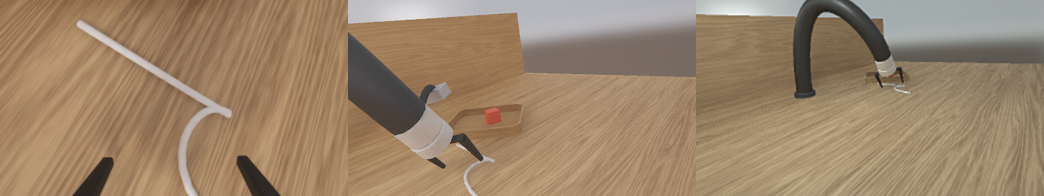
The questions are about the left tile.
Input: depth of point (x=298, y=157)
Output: Looks like 17.0 cm.
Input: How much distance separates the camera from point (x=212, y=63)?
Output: It's about 17.2 cm away.
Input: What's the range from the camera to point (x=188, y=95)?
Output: Approximately 16.1 cm.
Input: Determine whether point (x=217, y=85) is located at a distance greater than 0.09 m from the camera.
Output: Yep
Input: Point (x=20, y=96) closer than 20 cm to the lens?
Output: Yep
